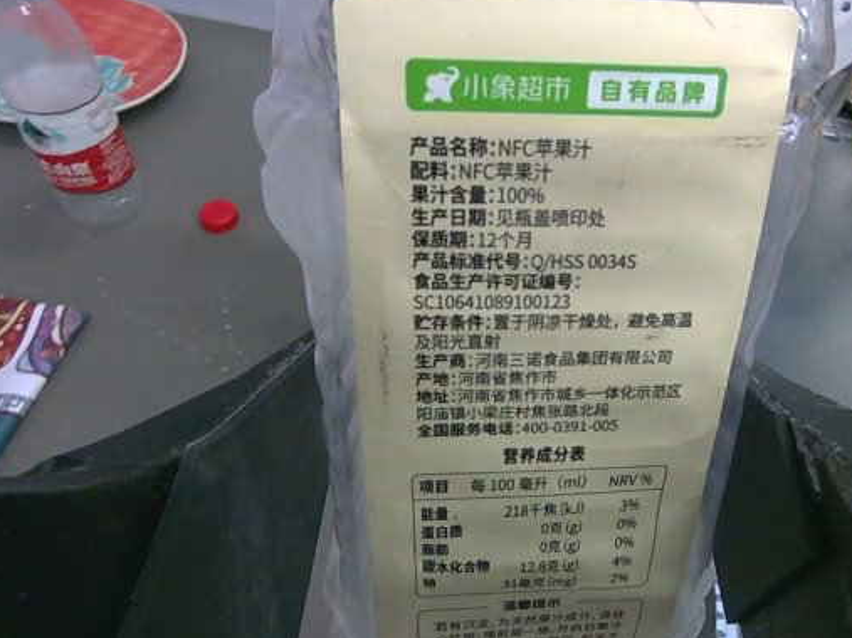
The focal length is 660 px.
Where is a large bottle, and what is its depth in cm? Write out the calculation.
Position in the image: (36, 47)
Opposite edges: (10, 103), (94, 62)
Size in pixels = √((94 - 10)² + (103 - 62)²) = 93 px
True size ≈ 6.2 cm
Distance from the camera = focal length × true size / size in pixels = 660 × 6.2 / 93 = 44.0 cm
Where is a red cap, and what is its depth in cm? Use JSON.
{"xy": [219, 215], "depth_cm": 57.0}
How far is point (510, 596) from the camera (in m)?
0.101
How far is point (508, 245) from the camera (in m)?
0.079
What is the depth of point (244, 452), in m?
0.094
